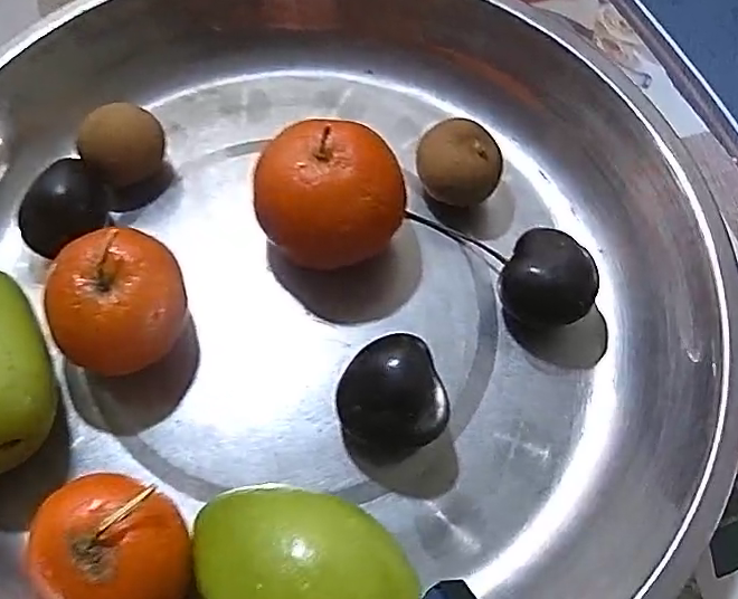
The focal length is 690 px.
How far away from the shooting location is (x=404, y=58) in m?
0.219

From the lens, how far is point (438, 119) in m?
0.216

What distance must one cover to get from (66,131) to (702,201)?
7.49 inches

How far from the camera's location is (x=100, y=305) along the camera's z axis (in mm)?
150

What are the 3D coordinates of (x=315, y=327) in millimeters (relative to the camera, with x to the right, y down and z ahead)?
(-14, 8, 182)

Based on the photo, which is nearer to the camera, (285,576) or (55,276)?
(285,576)

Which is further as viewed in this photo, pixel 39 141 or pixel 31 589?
pixel 39 141

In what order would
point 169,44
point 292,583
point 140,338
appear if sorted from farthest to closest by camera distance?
point 169,44
point 140,338
point 292,583

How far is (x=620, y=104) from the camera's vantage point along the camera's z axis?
0.619 feet

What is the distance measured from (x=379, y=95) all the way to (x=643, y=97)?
0.277 ft

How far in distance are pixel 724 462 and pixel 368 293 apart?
102mm

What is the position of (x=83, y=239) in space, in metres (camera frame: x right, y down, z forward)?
(-0.069, -0.016, 0.158)

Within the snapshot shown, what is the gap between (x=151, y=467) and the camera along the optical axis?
161 mm

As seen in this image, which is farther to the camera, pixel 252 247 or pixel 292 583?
pixel 252 247

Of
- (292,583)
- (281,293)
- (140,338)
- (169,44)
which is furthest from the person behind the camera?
(169,44)

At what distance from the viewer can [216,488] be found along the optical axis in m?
0.160

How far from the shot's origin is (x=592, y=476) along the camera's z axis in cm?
16.4

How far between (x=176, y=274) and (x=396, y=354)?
0.184 feet

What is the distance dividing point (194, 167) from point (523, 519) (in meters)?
0.139

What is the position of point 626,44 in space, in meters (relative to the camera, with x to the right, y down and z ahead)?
(0.106, -0.101, 0.246)

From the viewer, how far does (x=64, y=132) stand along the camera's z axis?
0.200m

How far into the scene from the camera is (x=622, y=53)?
243 mm

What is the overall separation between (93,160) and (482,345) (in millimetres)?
120
